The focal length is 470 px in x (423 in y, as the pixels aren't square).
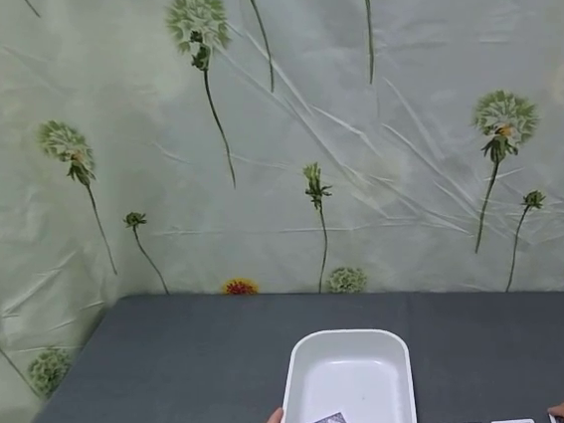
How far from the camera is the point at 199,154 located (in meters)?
0.720

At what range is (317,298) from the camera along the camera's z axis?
32.47 inches

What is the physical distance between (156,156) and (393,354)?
0.468 metres

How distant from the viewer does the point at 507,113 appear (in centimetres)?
59.6

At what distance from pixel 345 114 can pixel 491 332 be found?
1.399ft

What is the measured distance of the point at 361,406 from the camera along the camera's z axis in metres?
0.597

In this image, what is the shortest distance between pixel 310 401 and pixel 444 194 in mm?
390

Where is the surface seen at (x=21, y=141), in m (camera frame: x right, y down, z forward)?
(-0.345, -0.099, 0.719)

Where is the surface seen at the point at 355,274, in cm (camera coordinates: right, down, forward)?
(12.7, 12.0, 79.9)

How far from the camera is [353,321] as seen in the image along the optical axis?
2.487 ft

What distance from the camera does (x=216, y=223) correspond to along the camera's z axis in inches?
31.18

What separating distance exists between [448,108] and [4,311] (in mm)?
686

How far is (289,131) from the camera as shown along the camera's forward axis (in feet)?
2.223

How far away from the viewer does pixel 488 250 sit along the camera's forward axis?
28.21 inches

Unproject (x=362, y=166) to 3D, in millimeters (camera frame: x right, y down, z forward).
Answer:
(118, -73, 688)

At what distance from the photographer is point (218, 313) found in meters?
0.830
